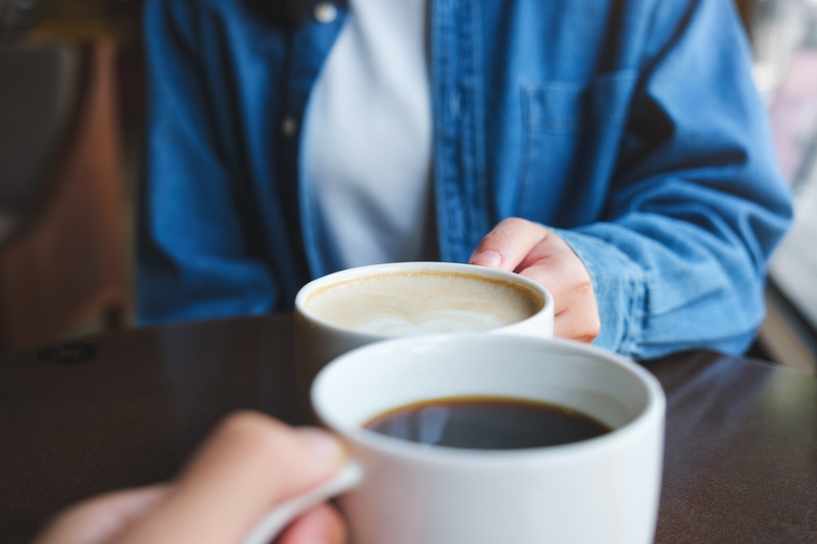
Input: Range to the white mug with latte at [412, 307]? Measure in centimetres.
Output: 38.9 centimetres
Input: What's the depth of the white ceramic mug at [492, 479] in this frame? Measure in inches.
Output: 10.5 inches
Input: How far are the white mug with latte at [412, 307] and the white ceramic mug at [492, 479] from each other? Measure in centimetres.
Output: 13.0 centimetres
